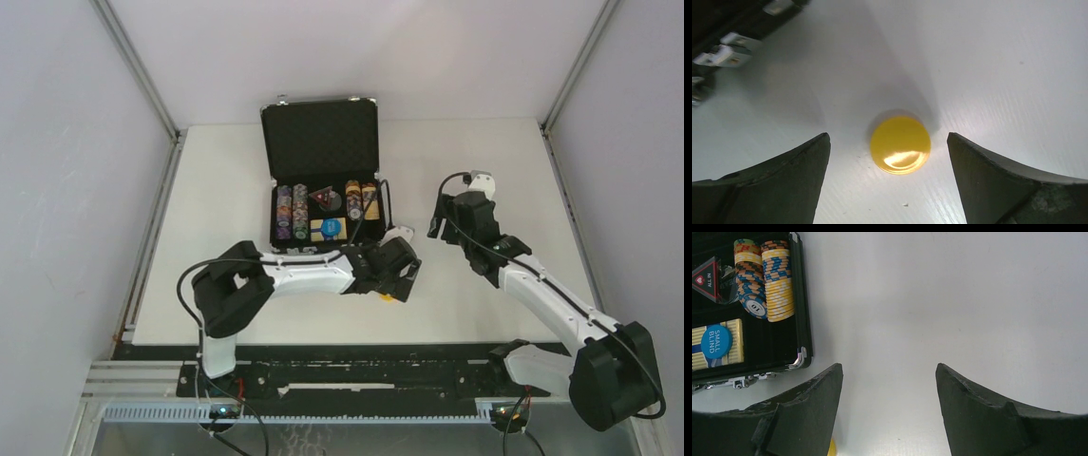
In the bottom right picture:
What's the camera's distance to the case at (801, 316)? Use mm. Roughly is fine. Say it as you would aloud. two hundred seventy-five millimetres
Depth estimate for the point at (892, 431), please. Use mm. Roughly is fine. Say it as you would aloud. two hundred seventy-one millimetres
How far does the chips at (775, 283) lie from the point of view of this shot? Use mm. Roughly is fine. Say it as you would aloud. two hundred seventy-two millimetres
